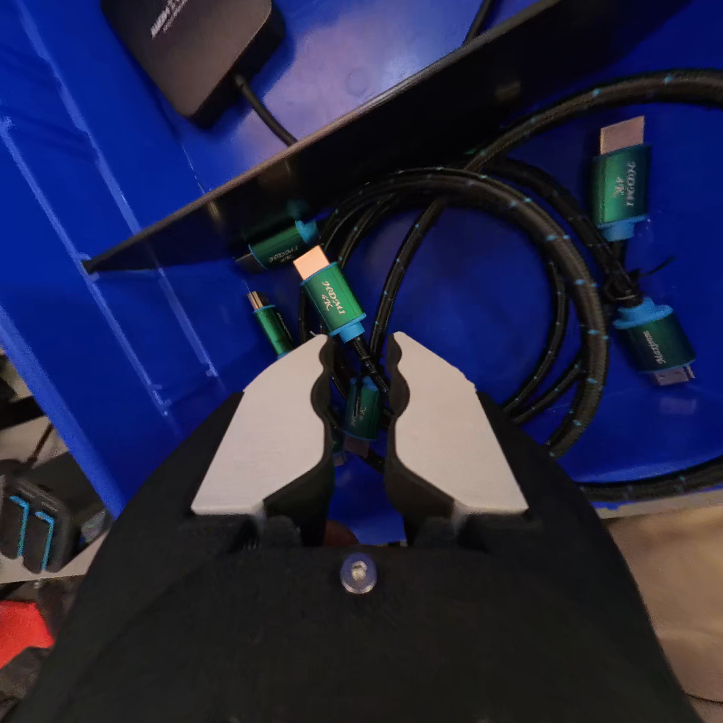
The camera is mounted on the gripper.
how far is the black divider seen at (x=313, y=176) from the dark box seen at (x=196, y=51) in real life 0.097 metres.
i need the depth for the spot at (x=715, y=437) 0.113 metres.
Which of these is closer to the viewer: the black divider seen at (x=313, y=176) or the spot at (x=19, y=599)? The black divider seen at (x=313, y=176).
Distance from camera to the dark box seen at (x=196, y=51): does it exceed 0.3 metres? No.
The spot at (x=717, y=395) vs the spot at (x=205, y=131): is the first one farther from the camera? No.
